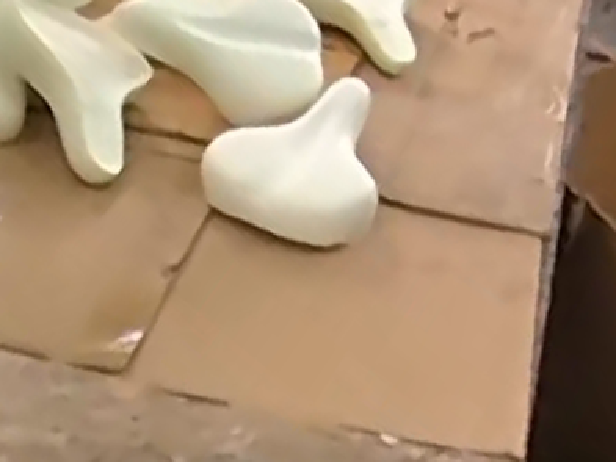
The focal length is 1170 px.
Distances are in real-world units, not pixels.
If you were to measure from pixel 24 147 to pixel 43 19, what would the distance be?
151 mm

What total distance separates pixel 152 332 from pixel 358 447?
24.5cm

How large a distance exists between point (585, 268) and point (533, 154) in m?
0.168

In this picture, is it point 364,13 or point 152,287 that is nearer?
point 152,287

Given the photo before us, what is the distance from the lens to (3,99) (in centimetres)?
139.9

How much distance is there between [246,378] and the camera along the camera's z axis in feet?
3.769

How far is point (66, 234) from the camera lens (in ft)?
4.105

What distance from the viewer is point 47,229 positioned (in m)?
1.259

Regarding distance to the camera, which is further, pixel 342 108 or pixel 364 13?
pixel 364 13

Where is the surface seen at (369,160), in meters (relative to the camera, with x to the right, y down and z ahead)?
(0.073, -0.084, 1.376)

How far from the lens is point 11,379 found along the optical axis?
1053 millimetres

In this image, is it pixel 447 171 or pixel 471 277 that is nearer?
pixel 471 277

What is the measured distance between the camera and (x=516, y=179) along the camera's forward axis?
4.599 feet

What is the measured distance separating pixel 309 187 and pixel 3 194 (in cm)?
33.9

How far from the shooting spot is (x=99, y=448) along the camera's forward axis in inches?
38.95

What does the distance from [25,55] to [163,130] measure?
0.191m

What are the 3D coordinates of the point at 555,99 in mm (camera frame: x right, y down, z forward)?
(355, -188, 1649)

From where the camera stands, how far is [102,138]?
1321mm

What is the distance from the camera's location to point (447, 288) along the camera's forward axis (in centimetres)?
124.1

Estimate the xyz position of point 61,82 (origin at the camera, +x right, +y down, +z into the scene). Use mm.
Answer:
(-279, -169, 1334)

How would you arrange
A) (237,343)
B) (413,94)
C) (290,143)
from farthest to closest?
(413,94) > (290,143) > (237,343)

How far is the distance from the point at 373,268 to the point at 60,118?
1.321 feet

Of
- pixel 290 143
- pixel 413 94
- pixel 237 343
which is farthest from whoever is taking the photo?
pixel 413 94
